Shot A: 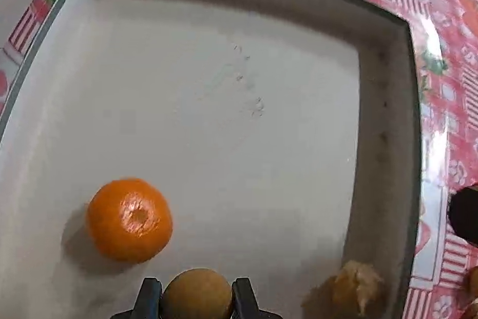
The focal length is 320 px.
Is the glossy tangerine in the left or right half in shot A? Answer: Left.
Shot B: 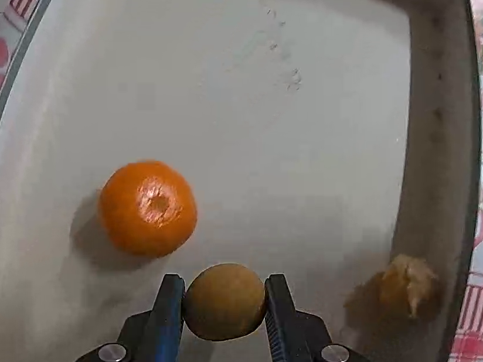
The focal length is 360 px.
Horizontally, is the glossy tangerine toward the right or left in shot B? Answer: Left.
